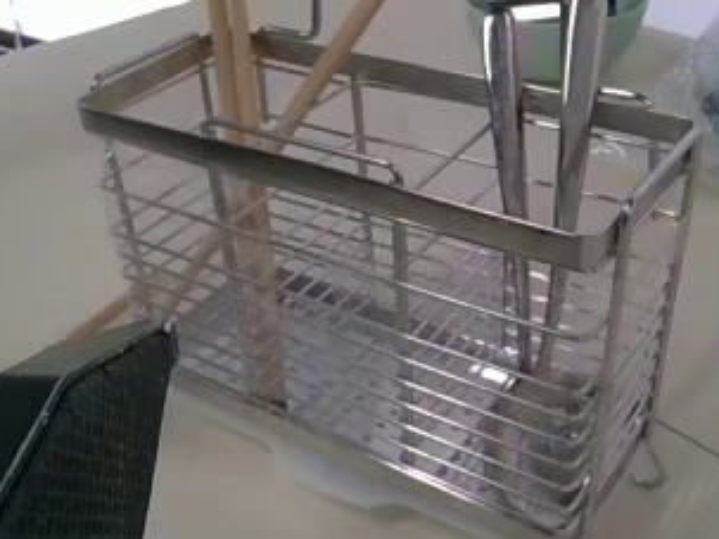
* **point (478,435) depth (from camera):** 325 millimetres
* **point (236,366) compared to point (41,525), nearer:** point (41,525)
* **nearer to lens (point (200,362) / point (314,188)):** point (314,188)
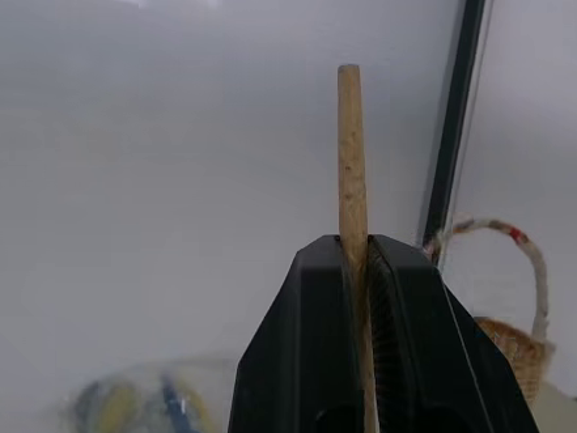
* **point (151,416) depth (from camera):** 476 millimetres
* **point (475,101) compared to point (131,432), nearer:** point (131,432)
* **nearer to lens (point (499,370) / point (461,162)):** point (499,370)
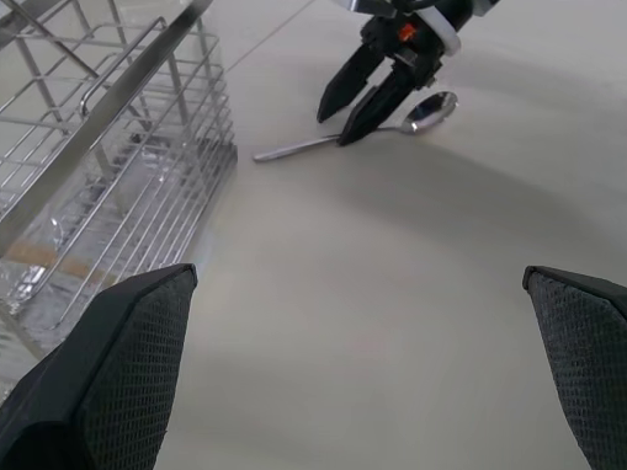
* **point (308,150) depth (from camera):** 374 millimetres
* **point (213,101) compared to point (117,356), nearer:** point (117,356)
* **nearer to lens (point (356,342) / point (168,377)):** point (168,377)
